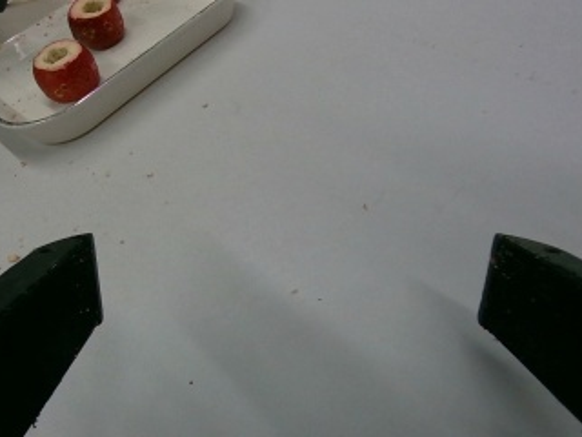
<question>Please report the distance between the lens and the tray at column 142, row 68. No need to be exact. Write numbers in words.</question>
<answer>Eighteen centimetres</answer>
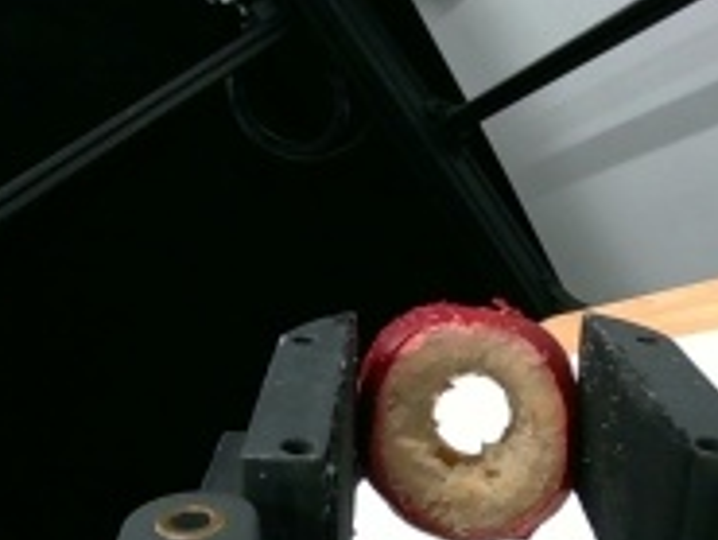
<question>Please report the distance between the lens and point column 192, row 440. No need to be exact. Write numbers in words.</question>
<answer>One hundred forty-three centimetres</answer>
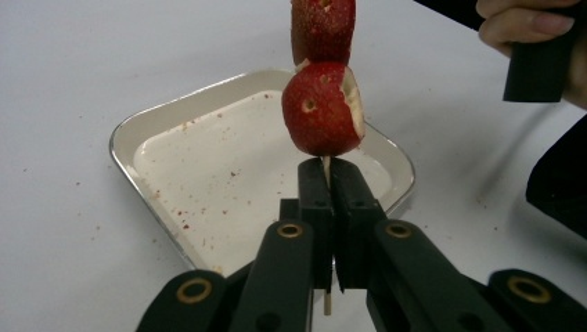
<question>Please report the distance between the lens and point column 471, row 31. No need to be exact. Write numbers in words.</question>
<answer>Forty-two centimetres</answer>
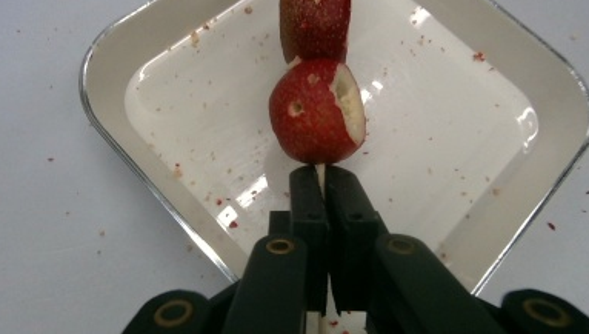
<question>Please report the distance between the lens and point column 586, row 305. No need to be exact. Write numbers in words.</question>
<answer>Twelve centimetres</answer>
